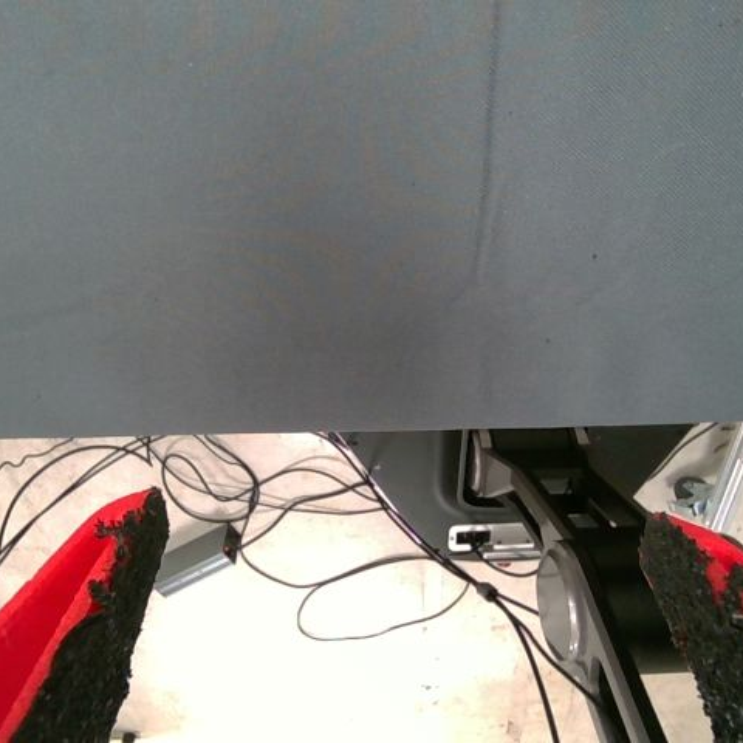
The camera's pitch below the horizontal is 62°.
